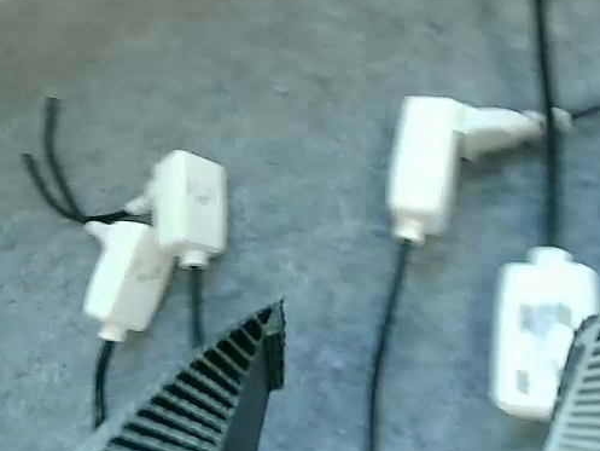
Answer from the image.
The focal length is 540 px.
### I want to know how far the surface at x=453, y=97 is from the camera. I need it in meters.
approximately 0.283 m

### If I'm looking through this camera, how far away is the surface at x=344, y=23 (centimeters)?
approximately 35.5 cm

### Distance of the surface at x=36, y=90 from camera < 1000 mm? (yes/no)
yes

